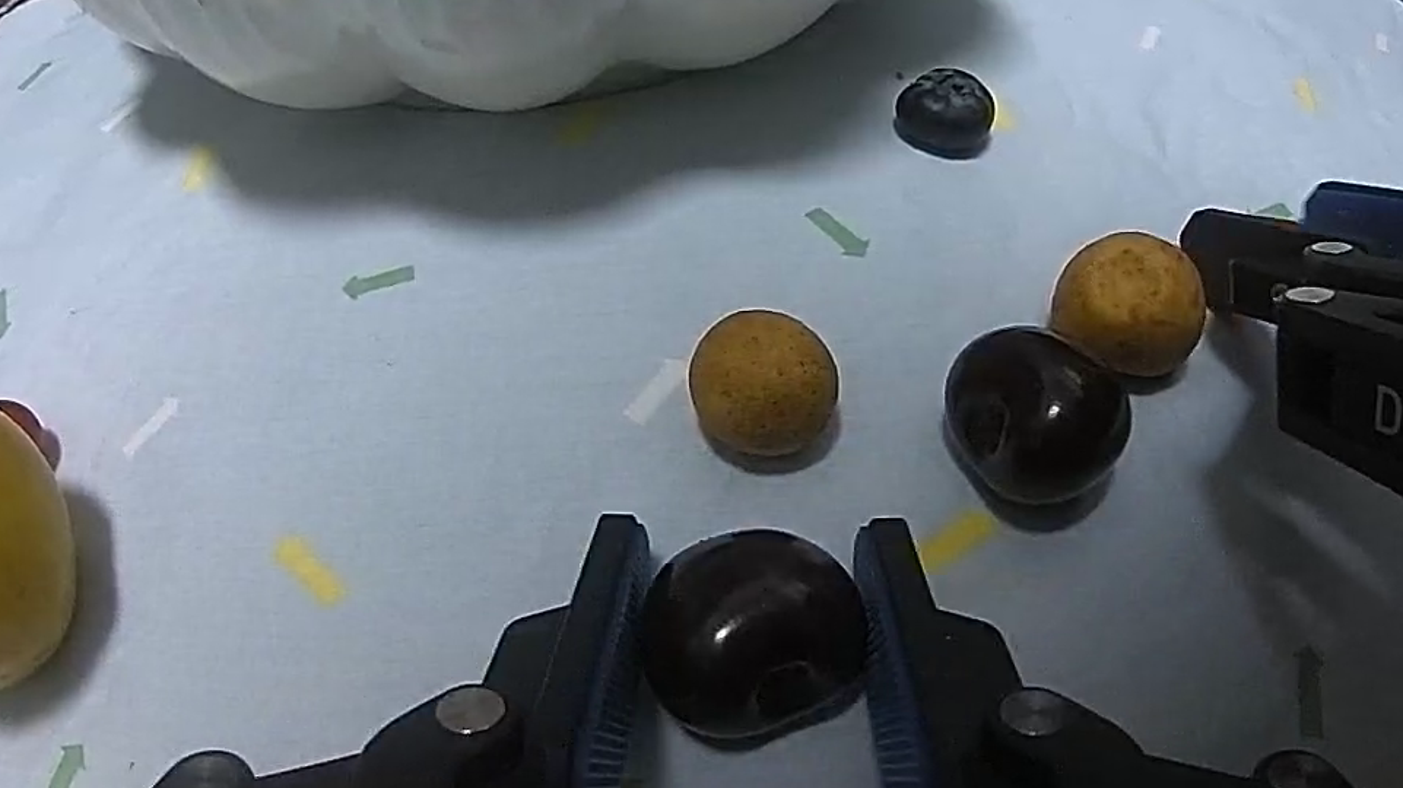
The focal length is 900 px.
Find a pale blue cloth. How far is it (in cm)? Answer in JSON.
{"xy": [100, 238], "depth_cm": 17.2}
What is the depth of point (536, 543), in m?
0.131
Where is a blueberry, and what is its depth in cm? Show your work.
Pixel: (943, 113)
Opposite edges: (896, 99), (991, 122)
Apparent size = √((991 - 896)² + (122 - 99)²) = 98 px
Real size ≈ 2.1 cm
Distance = focal length × real size / apparent size = 900 × 2.1 / 98 = 19.3 cm
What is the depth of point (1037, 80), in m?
0.212
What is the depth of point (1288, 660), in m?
0.115
